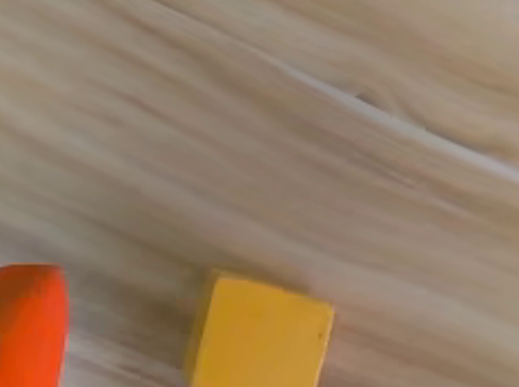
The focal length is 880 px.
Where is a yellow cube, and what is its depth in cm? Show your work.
Pixel: (257, 343)
Endpoints: (191, 329), (321, 360)
Apparent span = √((321 − 191)² + (360 − 329)²) = 134 px
Real span ≈ 4.2 cm
Distance from the camera = focal length × real span ÷ apparent span = 880 × 4.2 ÷ 134 = 27.6 cm
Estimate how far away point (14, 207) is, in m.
0.297
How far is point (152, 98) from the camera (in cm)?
30.4
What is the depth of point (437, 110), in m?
0.322
